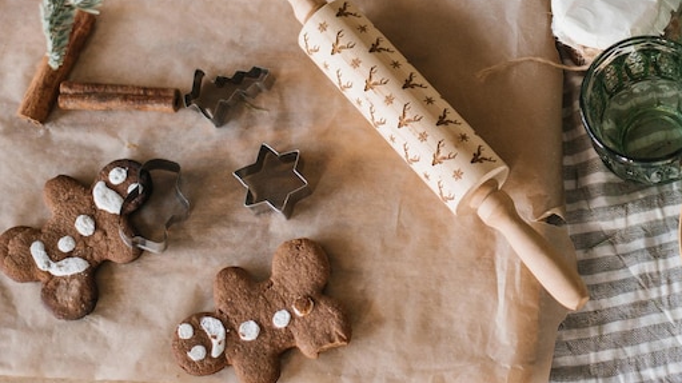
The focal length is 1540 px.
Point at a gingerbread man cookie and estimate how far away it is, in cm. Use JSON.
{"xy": [264, 318], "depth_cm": 103.4}
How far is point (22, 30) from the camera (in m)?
1.119
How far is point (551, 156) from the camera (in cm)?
106.1
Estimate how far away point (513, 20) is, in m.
1.090
